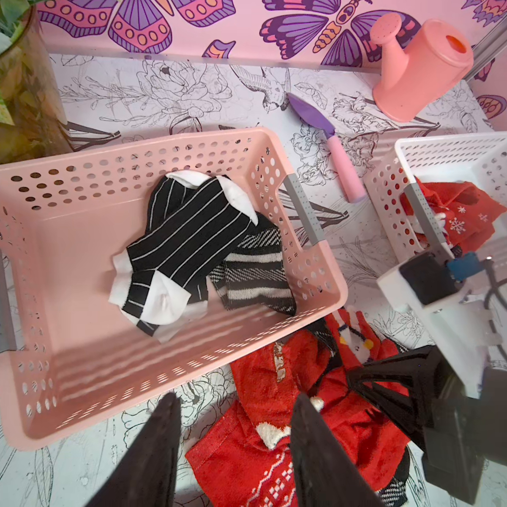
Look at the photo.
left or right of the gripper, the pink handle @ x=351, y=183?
Right.
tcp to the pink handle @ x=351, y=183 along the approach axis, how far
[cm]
Approximately 35.9 cm.
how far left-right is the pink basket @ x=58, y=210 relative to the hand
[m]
Left 0.195 m.
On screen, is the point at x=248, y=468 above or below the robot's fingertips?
Below.
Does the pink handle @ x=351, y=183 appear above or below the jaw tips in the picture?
Above.
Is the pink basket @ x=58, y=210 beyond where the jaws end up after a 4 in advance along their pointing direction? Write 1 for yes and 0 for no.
1
